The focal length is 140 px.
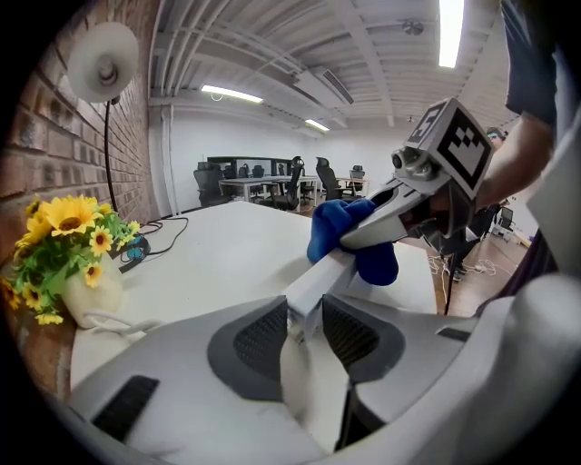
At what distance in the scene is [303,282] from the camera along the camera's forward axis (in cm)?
11.9

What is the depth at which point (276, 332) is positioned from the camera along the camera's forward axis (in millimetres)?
87

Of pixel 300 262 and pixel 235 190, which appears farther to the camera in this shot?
pixel 235 190

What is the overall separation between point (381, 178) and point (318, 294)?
4.890 metres

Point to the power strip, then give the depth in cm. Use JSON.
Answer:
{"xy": [324, 275], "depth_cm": 12.7}

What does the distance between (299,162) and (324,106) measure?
2.631 m

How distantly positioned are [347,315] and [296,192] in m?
2.137

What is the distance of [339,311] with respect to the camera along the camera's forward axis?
0.280 ft

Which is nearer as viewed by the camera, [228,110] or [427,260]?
[427,260]

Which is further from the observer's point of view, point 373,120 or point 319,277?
point 373,120

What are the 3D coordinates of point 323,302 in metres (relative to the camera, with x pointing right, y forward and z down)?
(0.018, 0.106, 0.063)

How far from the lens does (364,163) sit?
4.170 metres

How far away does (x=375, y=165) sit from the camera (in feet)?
13.069

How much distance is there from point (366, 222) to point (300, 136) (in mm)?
5900

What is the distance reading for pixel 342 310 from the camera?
0.083m

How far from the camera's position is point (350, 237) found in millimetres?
142

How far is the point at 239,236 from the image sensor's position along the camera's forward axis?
0.319 meters

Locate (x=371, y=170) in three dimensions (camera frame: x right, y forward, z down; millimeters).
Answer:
(2294, 4075, -1891)
